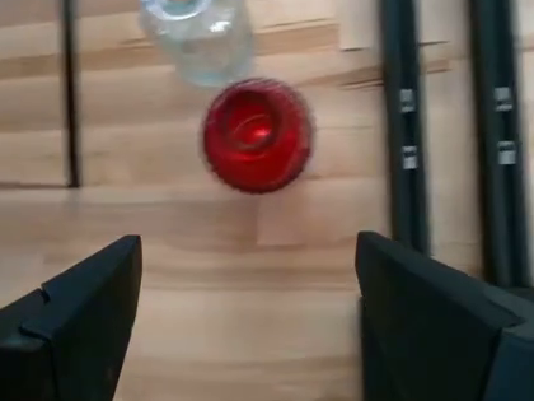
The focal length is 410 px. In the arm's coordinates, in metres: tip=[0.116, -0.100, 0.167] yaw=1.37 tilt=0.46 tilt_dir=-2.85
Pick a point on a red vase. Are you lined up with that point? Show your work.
Red vase: pixel (258, 130)
Going straight down, the gripper lands at: (287, 217)
Offset right in the picture ~ -0.007 m
Offset up in the picture ~ 0.043 m
Picture right, in the arm's axes = (cos(yaw), sin(yaw)) = (cos(1.37), sin(1.37)) = (0.199, 0.980)
Picture up, in the arm's axes = (-sin(yaw), cos(yaw)) = (-0.980, 0.199)
Move = offset right * picture right + offset up * picture up = -0.007 * (0.199, 0.980) + 0.043 * (-0.980, 0.199) = (-0.044, 0.002) m
Goal = tip + move = (0.116, -0.100) + (-0.044, 0.002) = (0.072, -0.098) m
Length of the move = sqrt((-0.044)**2 + 0.002**2) = 0.044 m
Lined up (within 0.02 m)? 0.044 >= 0.02, so no
